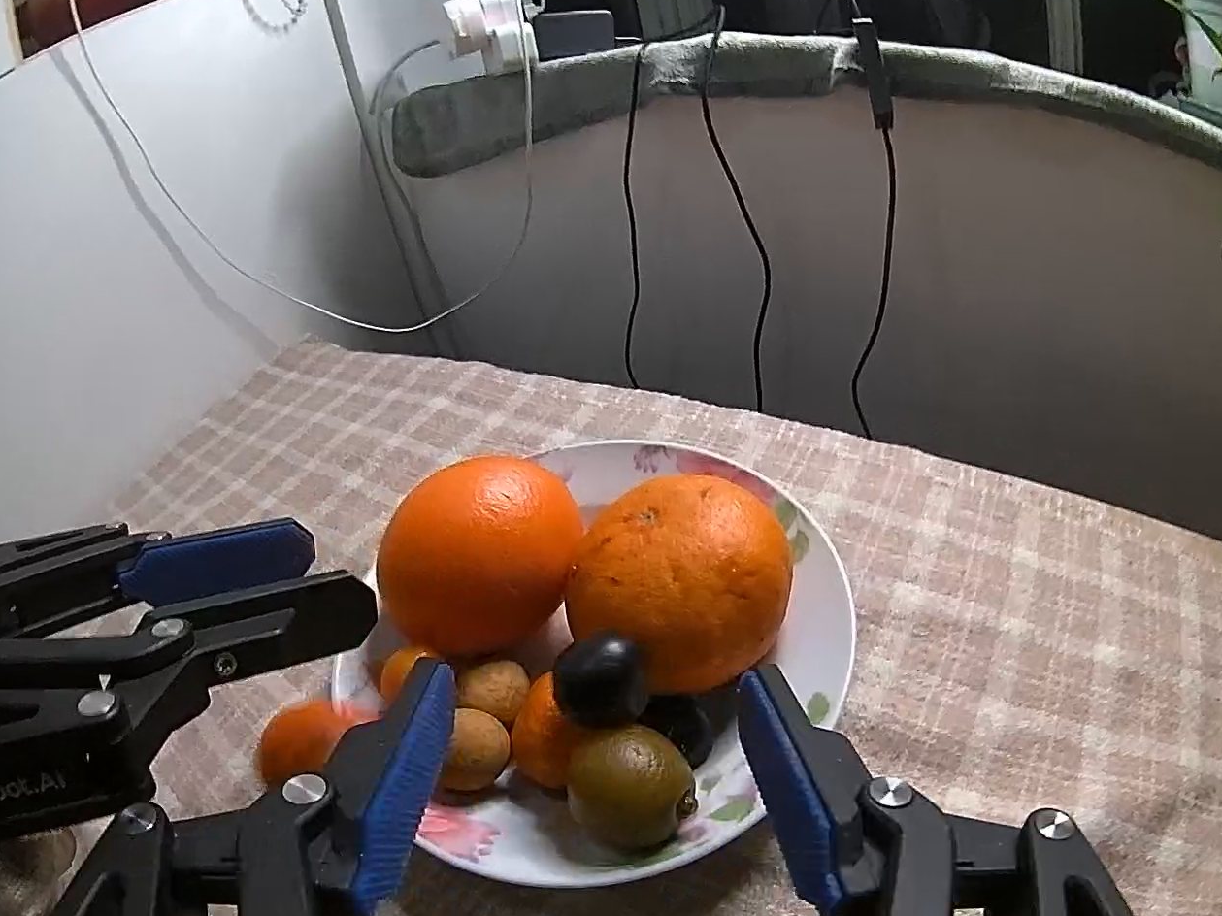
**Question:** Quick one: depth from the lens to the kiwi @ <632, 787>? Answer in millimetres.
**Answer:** Approx. 134 millimetres.

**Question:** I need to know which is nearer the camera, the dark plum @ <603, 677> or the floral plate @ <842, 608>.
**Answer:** The dark plum.

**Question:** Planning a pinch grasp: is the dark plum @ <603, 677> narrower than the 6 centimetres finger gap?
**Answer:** Yes.

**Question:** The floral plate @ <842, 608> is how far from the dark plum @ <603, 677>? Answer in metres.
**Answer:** Approx. 0.082 metres.

